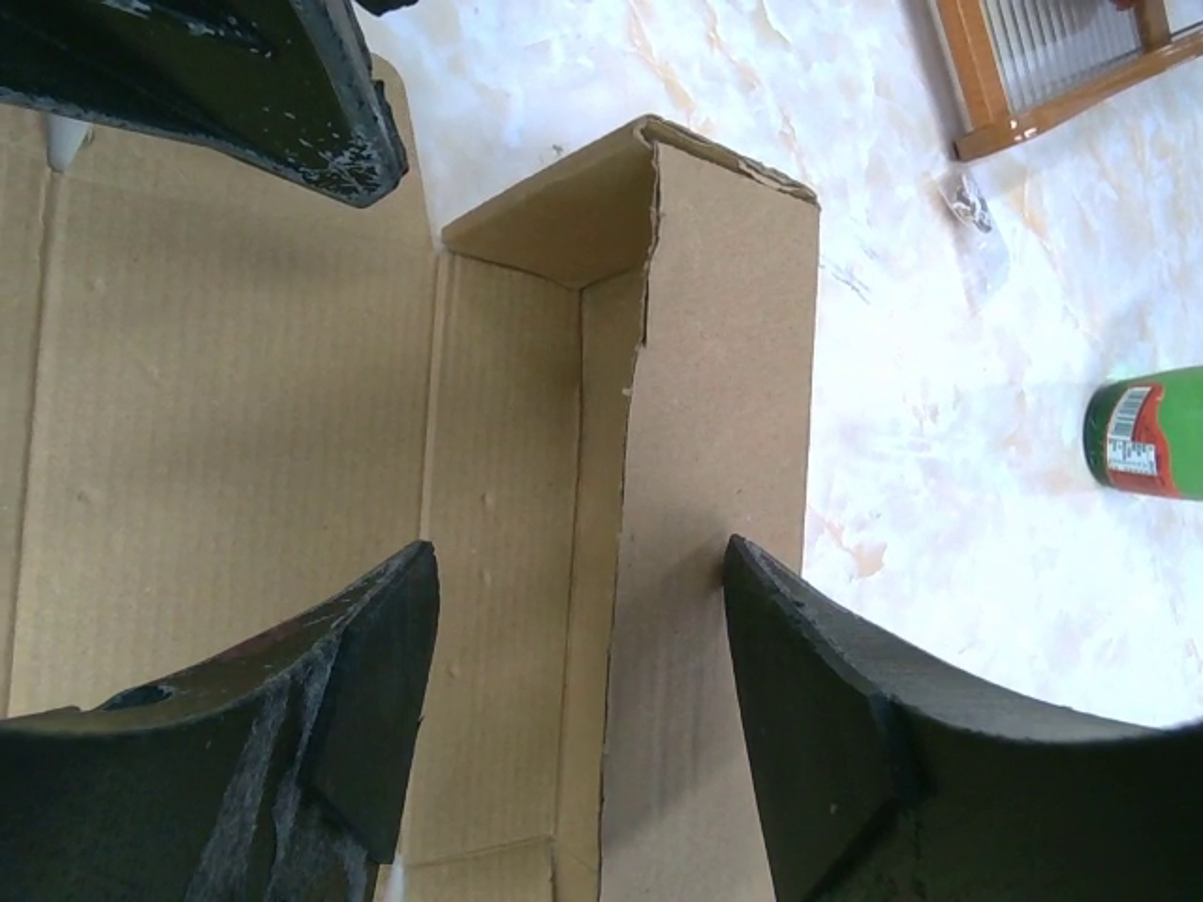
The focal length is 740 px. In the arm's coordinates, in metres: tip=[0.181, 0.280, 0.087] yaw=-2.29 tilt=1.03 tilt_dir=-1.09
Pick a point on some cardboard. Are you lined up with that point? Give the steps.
Cardboard: at (265, 386)
Where the gripper would land if lowered vertically: (583, 557)
Error right in the picture ≈ -0.051 m
Error up in the picture ≈ 0.040 m
Picture right, in the arm's axes = (cos(yaw), sin(yaw)) = (cos(-2.29), sin(-2.29)) = (-0.659, -0.752)
Picture up, in the arm's axes = (-sin(yaw), cos(yaw)) = (0.752, -0.659)
Move = error right · picture right + error up · picture up = -0.051 · (-0.659, -0.752) + 0.040 · (0.752, -0.659) = (0.064, 0.012) m
New position = tip + move = (0.181, 0.280) + (0.064, 0.012) = (0.245, 0.292) m
Distance to move = √(0.064² + 0.012²) = 0.065 m
Lined up (within 0.02 m)? 0.065 ≥ 0.02, so no
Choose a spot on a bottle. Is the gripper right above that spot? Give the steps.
Bottle: at (1141, 433)
Where the gripper would land if lowered vertically: (583, 557)
Error right in the picture ≈ 0.344 m
Error up in the picture ≈ 0.045 m
Picture right, in the arm's axes = (cos(yaw), sin(yaw)) = (cos(-2.29), sin(-2.29)) = (-0.659, -0.752)
Picture up, in the arm's axes = (-sin(yaw), cos(yaw)) = (0.752, -0.659)
Move = error right · picture right + error up · picture up = 0.344 · (-0.659, -0.752) + 0.045 · (0.752, -0.659) = (-0.193, -0.288) m
New position = tip + move = (0.181, 0.280) + (-0.193, -0.288) = (-0.012, -0.008) m
Distance to move = √((-0.193)² + (-0.288)²) = 0.347 m
Lined up (within 0.02 m)? 0.347 ≥ 0.02, so no
